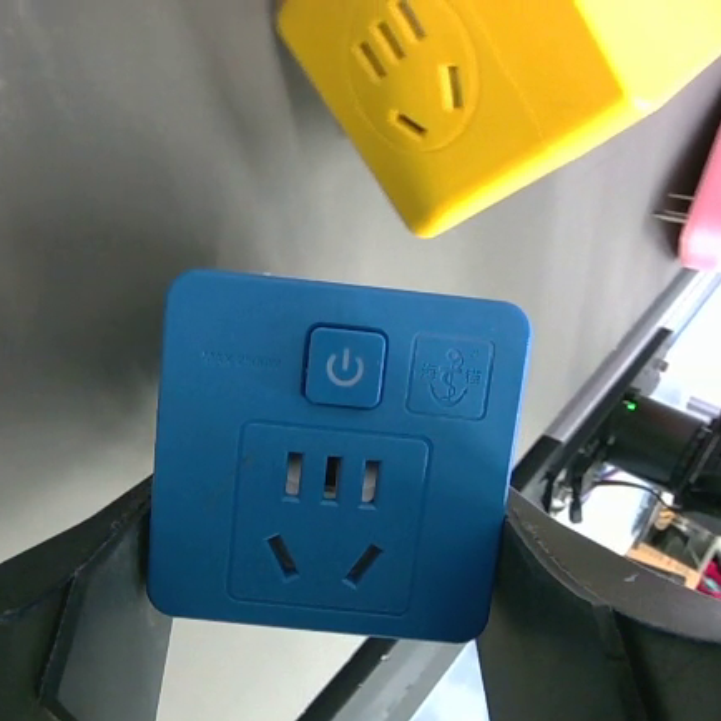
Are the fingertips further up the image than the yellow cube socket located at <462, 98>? Nope.
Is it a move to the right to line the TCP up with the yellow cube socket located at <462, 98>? Yep.
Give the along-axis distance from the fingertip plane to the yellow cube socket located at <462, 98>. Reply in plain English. Something like 3.7 cm.
